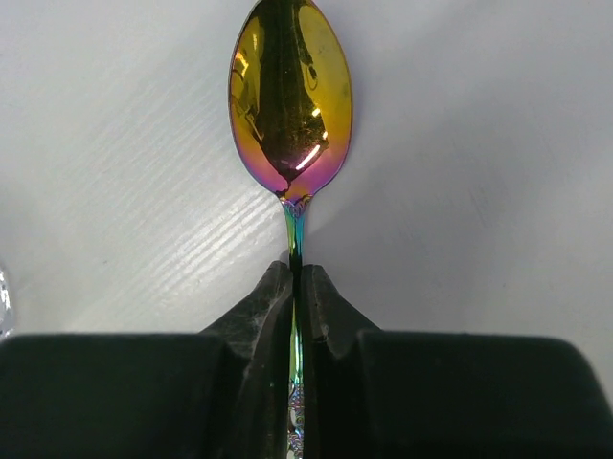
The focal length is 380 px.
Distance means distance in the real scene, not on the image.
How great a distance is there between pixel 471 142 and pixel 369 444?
133 mm

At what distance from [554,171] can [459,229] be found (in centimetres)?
4.0

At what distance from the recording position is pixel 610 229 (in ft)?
0.46

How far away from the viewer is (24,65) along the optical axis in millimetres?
149

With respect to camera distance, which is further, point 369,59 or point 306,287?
point 369,59

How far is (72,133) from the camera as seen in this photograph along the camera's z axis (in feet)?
0.50

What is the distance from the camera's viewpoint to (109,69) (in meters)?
0.15

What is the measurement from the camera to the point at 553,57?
0.13m

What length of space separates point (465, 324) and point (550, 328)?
3.3 cm

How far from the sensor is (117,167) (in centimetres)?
15.3

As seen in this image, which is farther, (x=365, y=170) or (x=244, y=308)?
(x=365, y=170)

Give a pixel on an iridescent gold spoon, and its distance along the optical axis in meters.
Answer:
(290, 96), 0.118 meters

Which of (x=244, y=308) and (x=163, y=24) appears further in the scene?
(x=163, y=24)

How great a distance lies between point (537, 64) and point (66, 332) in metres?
0.22

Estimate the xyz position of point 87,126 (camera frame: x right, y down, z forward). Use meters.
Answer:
(-0.088, -0.041, 0.151)

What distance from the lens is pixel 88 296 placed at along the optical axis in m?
0.16

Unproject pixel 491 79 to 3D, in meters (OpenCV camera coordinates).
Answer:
(0.068, -0.053, 0.134)

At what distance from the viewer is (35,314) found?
16.7 cm
